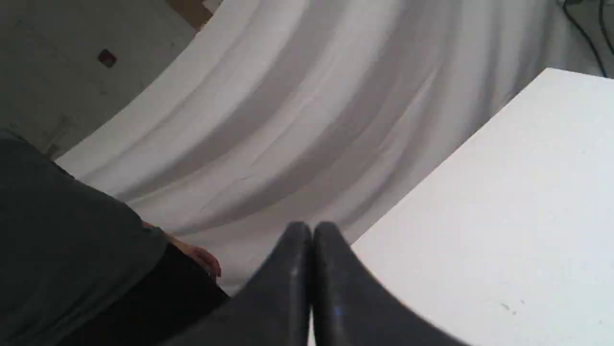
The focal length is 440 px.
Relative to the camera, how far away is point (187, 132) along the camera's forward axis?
115.0cm

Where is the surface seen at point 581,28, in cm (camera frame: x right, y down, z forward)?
(73.2, -32.4, 119.6)

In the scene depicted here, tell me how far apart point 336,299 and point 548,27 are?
134.4 cm

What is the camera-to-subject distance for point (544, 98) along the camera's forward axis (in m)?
0.62

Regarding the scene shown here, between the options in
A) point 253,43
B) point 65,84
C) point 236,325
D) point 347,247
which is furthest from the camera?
point 65,84

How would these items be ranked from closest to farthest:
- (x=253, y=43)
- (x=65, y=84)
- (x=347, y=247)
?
(x=347, y=247) → (x=253, y=43) → (x=65, y=84)

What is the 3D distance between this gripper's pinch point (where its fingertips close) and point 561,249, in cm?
37.2

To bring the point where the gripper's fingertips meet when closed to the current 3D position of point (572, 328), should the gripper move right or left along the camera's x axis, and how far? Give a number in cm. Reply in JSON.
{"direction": "right", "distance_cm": 20.4}

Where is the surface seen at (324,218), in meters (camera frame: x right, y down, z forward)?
(0.039, 0.209, 1.288)

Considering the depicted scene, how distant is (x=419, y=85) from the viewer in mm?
1200

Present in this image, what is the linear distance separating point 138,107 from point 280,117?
372 millimetres

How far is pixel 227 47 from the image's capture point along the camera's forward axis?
109.6 centimetres

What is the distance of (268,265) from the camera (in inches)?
3.56

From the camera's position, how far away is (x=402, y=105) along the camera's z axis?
1.21 m

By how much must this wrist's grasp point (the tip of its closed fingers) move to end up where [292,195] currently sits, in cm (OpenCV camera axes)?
(-5.6, 10.8, 113.3)

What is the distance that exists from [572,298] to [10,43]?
3214 mm

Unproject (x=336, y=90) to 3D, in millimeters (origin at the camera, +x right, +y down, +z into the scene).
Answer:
(66, -151, 1141)

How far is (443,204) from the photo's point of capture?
616 mm

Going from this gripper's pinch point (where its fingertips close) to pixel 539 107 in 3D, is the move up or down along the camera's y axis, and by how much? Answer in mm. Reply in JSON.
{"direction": "up", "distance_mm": 85}

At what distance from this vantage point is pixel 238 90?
1.12 meters

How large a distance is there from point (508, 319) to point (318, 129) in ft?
2.69

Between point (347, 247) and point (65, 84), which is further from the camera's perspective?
point (65, 84)

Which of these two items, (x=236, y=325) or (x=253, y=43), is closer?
(x=236, y=325)

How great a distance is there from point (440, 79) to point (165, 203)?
835mm

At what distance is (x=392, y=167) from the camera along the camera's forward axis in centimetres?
126.6

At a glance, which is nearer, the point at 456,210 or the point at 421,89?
the point at 456,210

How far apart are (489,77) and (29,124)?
284.8 cm
